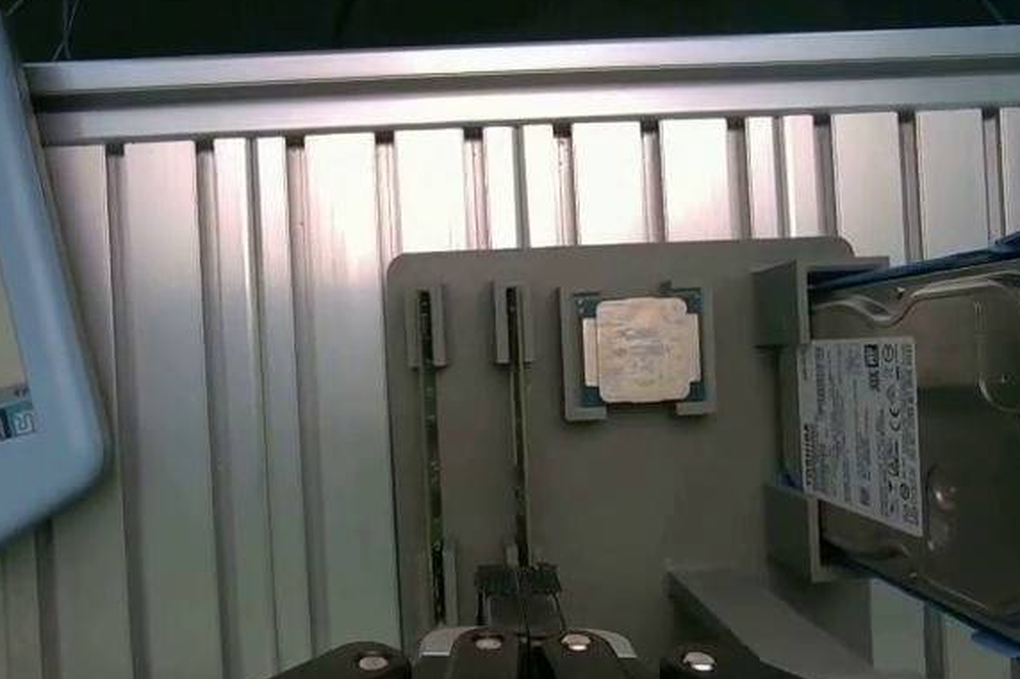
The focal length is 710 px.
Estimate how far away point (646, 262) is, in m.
0.31
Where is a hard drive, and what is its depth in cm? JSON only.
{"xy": [947, 530], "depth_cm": 20.1}
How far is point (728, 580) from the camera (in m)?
0.29
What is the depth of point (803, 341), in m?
0.27
